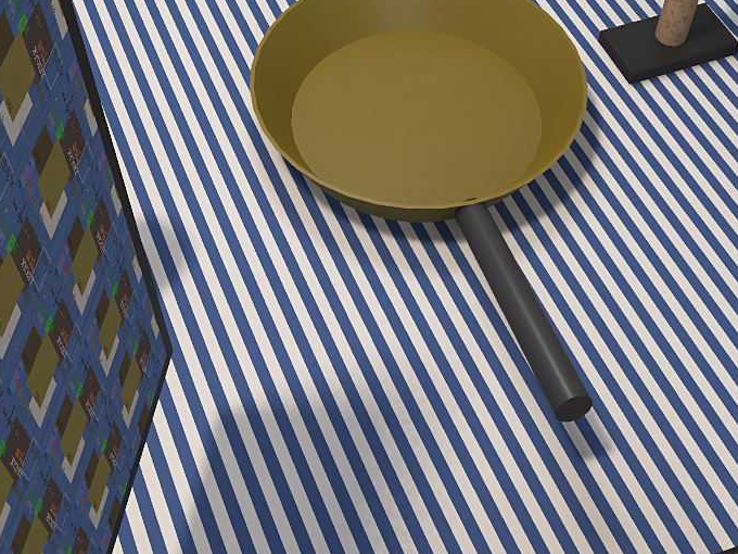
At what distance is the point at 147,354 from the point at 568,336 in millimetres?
283

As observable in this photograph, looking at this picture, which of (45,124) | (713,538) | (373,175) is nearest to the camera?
(45,124)

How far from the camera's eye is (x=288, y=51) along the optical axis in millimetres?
787

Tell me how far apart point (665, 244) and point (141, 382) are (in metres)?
0.38

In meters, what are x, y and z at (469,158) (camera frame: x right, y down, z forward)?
(0.072, -0.086, 0.757)

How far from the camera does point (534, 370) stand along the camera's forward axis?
593 millimetres

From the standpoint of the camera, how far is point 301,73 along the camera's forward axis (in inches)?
31.46

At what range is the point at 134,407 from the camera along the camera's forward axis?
1.682 feet

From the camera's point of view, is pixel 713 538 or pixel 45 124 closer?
pixel 45 124

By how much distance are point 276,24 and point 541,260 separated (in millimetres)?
263

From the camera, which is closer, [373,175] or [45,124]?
[45,124]

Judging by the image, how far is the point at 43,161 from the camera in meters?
0.37

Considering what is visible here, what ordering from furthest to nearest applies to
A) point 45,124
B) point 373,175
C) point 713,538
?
point 373,175 > point 713,538 > point 45,124

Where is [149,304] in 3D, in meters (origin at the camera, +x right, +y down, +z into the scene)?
(-0.107, 0.013, 0.516)

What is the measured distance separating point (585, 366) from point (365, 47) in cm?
31.7

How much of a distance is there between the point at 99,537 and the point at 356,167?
1.150 feet

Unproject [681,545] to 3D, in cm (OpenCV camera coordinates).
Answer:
(17.8, 15.3, 59.7)

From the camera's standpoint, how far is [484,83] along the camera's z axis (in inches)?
31.51

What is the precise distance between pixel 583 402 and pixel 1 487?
31.8cm

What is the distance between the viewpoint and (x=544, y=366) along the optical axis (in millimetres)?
586

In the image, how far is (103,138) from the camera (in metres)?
0.42

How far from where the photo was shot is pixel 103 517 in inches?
19.19
